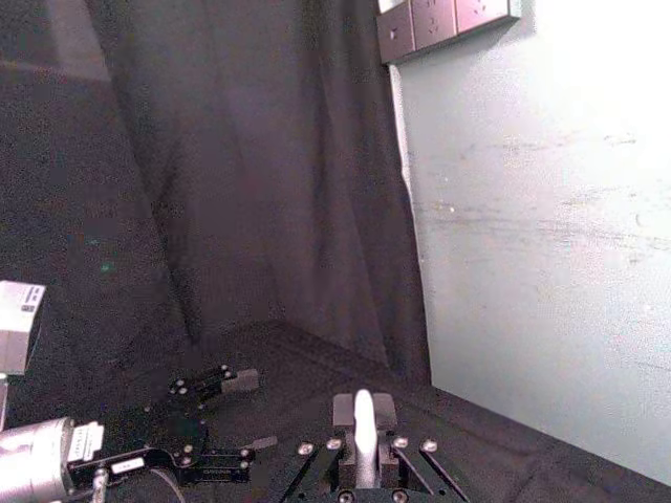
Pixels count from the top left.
Q: For this image, determine the depth of pixel (157, 101). (Unit: mm)
A: 701
Q: Which is nearer to us in this shot, pixel (175, 418) or pixel (192, 104)?
A: pixel (175, 418)
Q: Compared with pixel (243, 444), is pixel (493, 189) closer to the camera? Write 1 for yes and 0 for no.
A: 0
Q: What's the distance to pixel (323, 39) from the camera position (mm)?
A: 789
